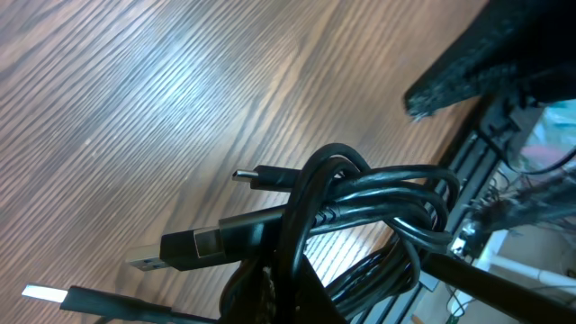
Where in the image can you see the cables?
[369,202]

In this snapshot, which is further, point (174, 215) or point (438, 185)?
point (438, 185)

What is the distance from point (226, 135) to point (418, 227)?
189mm

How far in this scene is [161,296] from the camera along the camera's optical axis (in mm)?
250

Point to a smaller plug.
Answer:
(249, 176)

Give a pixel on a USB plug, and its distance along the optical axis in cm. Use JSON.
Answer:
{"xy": [184, 247], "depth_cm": 10.5}

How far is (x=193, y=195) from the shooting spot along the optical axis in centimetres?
25.6

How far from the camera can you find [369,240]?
12.22 inches

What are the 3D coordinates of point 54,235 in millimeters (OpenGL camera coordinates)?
(-182, -57, -225)

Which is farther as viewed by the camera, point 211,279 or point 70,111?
point 211,279

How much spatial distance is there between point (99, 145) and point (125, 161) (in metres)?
0.023

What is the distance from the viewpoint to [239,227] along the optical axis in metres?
0.103

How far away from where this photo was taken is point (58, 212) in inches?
8.88

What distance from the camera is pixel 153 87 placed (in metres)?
0.243

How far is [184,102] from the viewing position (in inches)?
9.89

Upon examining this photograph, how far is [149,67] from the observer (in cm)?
24.2

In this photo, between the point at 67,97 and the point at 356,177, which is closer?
the point at 356,177

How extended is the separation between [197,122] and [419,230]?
0.201 meters

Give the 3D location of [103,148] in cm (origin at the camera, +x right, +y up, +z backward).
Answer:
(-14.9, 1.1, -23.4)

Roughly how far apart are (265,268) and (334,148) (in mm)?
44
